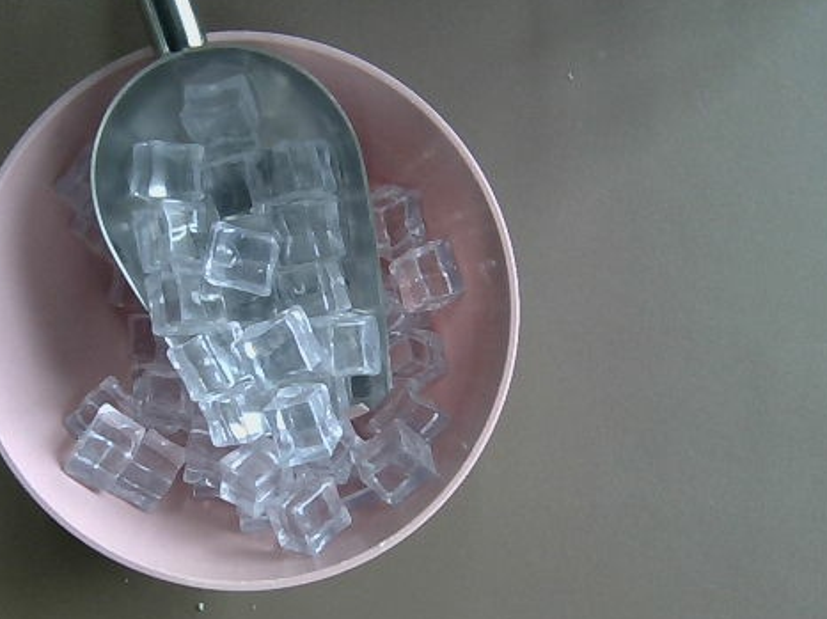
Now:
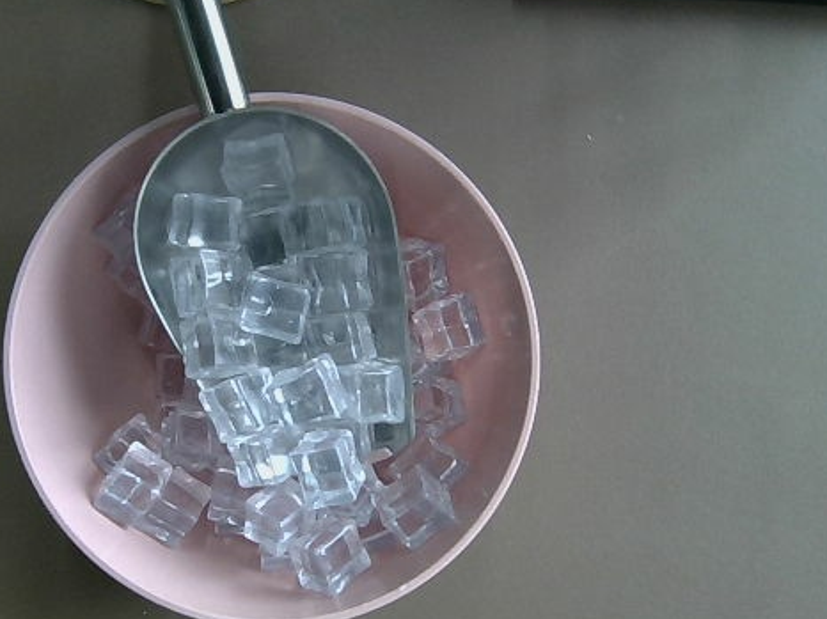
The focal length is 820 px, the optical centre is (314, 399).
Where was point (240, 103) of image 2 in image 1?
[196, 42]
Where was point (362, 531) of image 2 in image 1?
[342, 488]
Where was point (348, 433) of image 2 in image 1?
[323, 387]
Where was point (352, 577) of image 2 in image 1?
[332, 535]
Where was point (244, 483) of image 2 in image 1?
[217, 443]
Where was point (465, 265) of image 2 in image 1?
[443, 211]
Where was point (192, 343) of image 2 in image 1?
[158, 299]
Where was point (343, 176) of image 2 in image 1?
[309, 118]
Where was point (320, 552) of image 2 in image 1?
[297, 511]
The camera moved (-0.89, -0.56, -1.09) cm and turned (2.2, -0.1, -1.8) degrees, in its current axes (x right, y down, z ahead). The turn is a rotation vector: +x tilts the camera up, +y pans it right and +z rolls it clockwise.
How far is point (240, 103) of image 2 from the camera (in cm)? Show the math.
Same point in image 1: (196, 42)
Lens distortion: small
Corrected for the turn = (196, 42) rotated by (-2.2, 0.1, 1.8) degrees = (210, 76)
Disparity in x = 210 - 240 = -30 px
Pixels from centre = 210 - 314 = -104 px
Depth = (focal length * move right - pixels from centre * move ahead) / disparity = (820 * (-0.89) - (-104) * (-1.09)) / (-30) = (-729.8 - 113.36) / (-30) = -843.16 / (-30) = 28.1 cm
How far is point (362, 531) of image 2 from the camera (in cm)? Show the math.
Same point in image 1: (342, 488)
Lens distortion: small
Corrected for the turn = (342, 488) rotated by (-2.2, 0.1, 1.8) degrees = (340, 521)
Disparity in x = 340 - 362 = -22 px
Pixels from centre = 340 - 314 = 26 px
Depth = (focal length * move right - pixels from centre * move ahead) / disparity = (820 * (-0.89) - 26 * (-1.09)) / (-22) = (-729.8 - (-28.34)) / (-22) = -701.46 / (-22) = 31.9 cm
